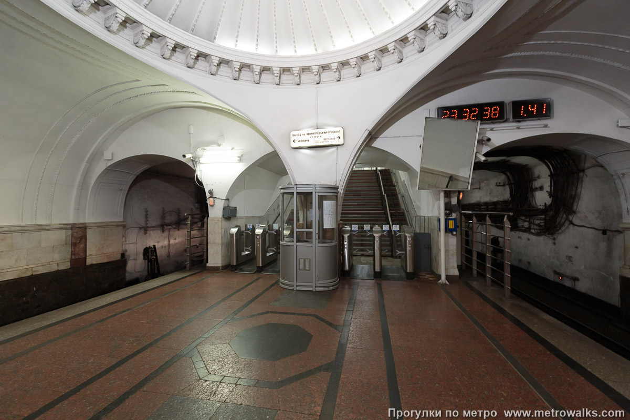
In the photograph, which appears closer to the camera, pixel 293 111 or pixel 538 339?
pixel 538 339

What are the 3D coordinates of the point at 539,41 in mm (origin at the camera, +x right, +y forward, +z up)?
(3905, 4395, 2921)

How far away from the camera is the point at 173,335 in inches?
141

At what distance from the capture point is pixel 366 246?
9625 mm

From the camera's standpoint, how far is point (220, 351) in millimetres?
3146

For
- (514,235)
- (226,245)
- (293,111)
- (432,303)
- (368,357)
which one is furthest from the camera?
(514,235)

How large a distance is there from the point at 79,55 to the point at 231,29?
2985mm

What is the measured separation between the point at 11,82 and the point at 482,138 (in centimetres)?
965

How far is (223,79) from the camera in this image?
5961 mm

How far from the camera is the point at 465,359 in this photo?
296cm

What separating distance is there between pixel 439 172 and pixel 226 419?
561 centimetres

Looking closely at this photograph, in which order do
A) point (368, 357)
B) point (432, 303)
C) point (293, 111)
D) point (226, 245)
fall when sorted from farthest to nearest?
point (226, 245), point (293, 111), point (432, 303), point (368, 357)

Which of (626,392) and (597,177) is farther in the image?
(597,177)

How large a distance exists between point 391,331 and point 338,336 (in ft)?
2.62

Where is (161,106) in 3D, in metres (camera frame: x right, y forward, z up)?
(-4.18, 6.91, 2.82)

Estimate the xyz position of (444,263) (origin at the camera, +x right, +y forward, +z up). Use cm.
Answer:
(319, 622, -132)

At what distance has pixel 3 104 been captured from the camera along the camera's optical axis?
4910 millimetres

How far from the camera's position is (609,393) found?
7.87 feet

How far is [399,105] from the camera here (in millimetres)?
5902

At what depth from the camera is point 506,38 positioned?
440 cm

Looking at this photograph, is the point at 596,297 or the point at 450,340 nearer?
the point at 450,340

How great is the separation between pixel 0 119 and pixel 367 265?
30.0 ft

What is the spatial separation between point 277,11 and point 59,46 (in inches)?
165
